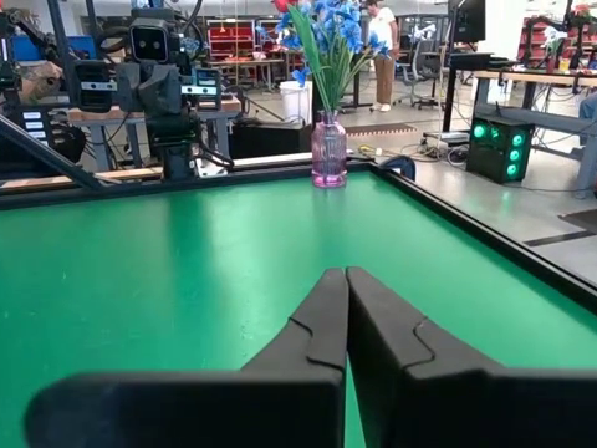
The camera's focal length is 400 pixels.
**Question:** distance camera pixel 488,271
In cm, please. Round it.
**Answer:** ~48 centimetres

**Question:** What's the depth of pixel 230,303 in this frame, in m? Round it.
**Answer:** ~0.43 metres

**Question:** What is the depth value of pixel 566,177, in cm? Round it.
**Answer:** ~346 centimetres

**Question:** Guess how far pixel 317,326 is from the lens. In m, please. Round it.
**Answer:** ~0.07 metres

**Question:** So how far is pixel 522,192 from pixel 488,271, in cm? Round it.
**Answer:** ~314 centimetres

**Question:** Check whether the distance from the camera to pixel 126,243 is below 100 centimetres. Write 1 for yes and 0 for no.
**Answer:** 1

